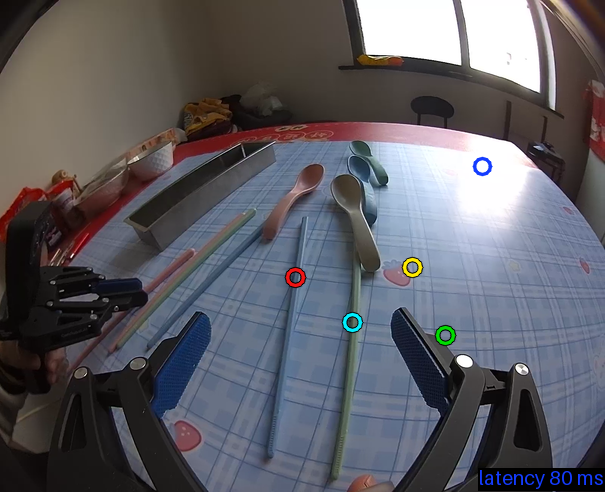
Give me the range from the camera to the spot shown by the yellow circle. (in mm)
187 mm
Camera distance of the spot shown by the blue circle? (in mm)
319 mm
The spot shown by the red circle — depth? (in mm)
194 mm
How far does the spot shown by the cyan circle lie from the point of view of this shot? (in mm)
157 mm
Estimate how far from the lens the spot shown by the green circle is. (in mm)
136 mm
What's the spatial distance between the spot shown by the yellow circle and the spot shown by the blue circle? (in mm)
333 mm
